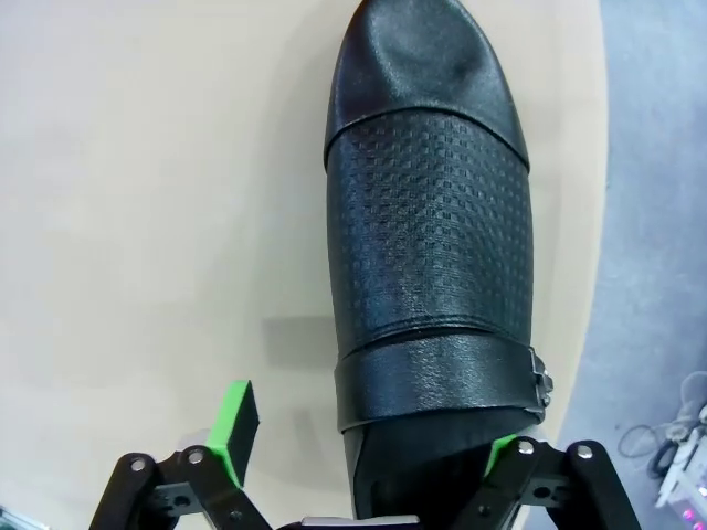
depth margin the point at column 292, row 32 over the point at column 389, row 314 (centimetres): 3.7
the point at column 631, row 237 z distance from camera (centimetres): 111.2
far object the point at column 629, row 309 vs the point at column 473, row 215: point at column 629, row 309
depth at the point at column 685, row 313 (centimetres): 117.5
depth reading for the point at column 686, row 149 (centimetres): 102.9
